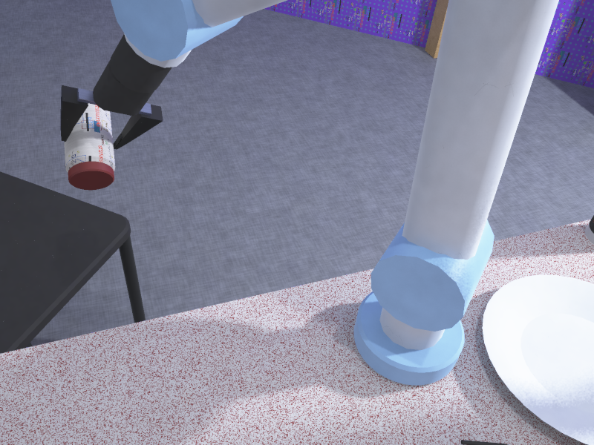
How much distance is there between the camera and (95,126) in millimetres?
765

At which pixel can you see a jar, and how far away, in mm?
(90, 150), 746 mm

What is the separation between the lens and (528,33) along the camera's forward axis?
1.244 ft

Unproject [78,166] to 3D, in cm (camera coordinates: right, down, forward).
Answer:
(-29.8, -7.6, 73.9)

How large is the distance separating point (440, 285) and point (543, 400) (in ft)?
0.728

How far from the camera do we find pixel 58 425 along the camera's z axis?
0.563 metres

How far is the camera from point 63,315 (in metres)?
1.512

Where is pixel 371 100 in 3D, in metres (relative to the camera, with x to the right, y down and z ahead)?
(0.346, -0.566, 2.513)

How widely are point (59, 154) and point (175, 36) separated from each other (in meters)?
1.691

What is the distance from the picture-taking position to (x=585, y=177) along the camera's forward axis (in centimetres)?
219.3

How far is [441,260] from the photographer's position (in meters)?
0.513

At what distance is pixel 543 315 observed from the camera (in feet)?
2.350

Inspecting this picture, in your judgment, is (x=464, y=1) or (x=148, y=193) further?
(x=148, y=193)

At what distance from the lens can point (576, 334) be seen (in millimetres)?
698

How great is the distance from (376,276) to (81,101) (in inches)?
16.79

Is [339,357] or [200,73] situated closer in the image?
[339,357]

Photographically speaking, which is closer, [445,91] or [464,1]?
[464,1]

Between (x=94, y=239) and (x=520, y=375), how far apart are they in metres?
0.831
